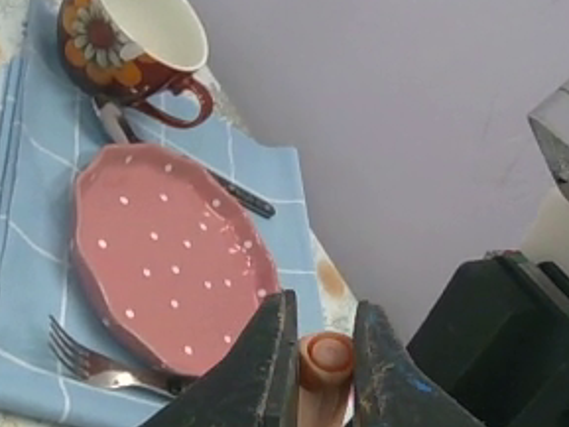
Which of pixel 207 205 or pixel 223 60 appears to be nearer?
pixel 207 205

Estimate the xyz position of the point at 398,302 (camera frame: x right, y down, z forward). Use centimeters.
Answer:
(12.0, 9.3, 80.2)

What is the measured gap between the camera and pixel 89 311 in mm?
503

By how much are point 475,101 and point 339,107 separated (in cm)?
13.9

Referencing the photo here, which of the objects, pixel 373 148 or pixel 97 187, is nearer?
pixel 97 187

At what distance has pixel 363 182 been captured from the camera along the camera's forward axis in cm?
79.1

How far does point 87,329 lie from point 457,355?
34.6cm

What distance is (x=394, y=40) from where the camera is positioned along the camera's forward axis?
746 mm

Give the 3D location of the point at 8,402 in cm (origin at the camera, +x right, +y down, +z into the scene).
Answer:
(-14.6, 10.1, 41.8)

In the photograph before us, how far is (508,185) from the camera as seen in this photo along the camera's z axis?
727 mm

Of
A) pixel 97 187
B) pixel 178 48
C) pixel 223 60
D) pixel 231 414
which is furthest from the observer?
pixel 223 60

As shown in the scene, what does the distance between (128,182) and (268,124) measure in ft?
0.884

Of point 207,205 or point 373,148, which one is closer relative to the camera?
point 207,205

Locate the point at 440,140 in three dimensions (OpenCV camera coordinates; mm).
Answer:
(152, -71, 748)

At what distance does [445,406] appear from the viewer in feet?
0.301

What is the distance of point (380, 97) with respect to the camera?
764mm

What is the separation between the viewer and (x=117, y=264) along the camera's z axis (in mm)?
530

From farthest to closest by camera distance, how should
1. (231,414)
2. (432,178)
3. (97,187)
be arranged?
(432,178) → (97,187) → (231,414)

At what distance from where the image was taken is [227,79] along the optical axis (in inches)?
32.84

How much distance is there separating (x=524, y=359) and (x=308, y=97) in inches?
24.66

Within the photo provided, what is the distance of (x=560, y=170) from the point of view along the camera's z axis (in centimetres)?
18.0

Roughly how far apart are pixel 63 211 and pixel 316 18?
1.190ft

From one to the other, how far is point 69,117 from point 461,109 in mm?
361
